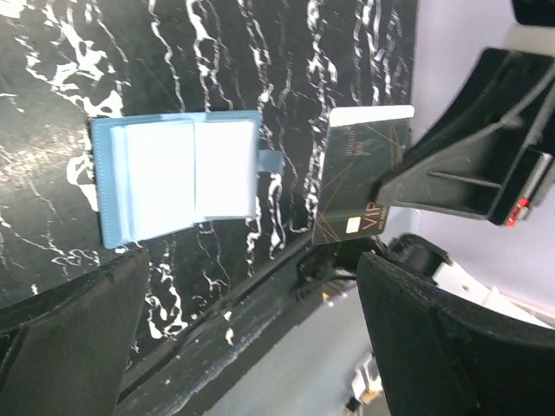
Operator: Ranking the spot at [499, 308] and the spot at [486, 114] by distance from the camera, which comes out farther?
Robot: The spot at [499, 308].
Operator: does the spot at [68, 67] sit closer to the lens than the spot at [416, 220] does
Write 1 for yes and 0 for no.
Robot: 1
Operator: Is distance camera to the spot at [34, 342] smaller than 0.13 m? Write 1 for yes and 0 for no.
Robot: 1
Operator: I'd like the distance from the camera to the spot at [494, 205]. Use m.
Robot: About 0.249 m.
